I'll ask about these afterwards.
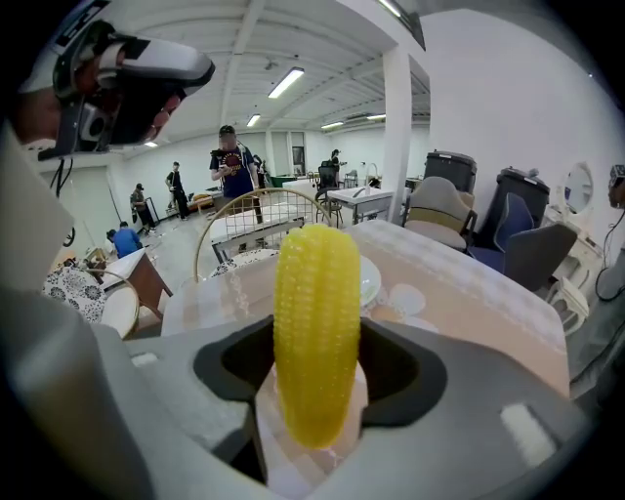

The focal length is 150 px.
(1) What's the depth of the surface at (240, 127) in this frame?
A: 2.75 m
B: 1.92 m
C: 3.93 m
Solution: C
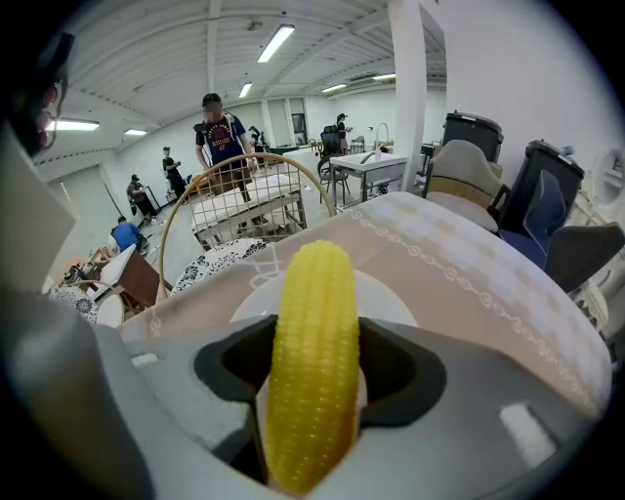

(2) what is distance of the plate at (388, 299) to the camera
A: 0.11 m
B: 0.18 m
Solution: A
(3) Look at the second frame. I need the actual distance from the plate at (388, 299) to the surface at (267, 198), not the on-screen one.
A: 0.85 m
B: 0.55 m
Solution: A
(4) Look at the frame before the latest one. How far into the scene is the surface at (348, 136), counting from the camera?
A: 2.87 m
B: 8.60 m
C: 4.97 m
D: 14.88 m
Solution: C
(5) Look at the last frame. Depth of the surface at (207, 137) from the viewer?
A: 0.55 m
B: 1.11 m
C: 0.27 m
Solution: B
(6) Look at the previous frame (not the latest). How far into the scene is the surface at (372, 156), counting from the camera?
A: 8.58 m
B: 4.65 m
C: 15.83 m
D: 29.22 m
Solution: B
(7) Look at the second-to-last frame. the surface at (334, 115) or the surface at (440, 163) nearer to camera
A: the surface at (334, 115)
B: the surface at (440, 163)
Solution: B
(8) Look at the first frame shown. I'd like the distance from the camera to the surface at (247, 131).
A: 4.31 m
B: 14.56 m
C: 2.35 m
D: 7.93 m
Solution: A
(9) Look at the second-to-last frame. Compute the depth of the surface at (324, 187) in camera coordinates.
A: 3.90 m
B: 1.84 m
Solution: A
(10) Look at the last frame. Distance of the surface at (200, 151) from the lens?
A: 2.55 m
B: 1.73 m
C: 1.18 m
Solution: C
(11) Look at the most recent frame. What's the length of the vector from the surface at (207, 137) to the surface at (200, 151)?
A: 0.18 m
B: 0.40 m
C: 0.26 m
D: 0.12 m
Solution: A
